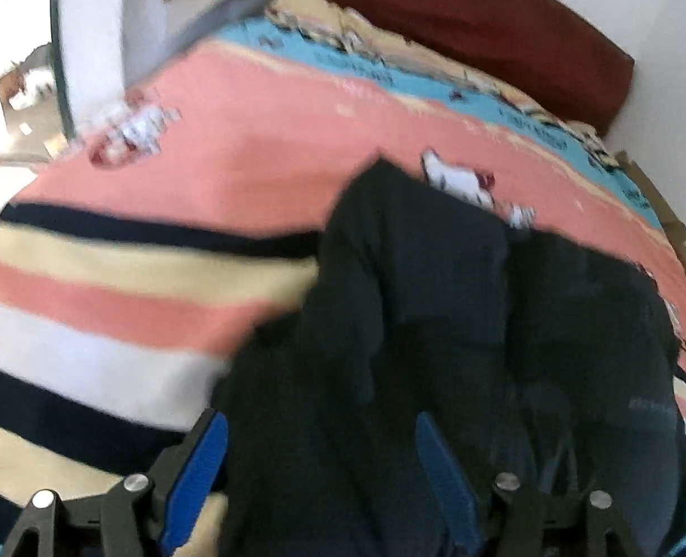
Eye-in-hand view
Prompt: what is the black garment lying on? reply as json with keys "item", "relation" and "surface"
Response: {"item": "black garment", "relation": "on", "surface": "bed"}

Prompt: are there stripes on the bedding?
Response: yes, there are stripes

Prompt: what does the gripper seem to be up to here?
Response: it looks like it's handling or folding a dark piece of clothing.

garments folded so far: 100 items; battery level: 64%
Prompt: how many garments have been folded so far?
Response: 100 items

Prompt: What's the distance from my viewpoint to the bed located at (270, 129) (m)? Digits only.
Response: 0.409

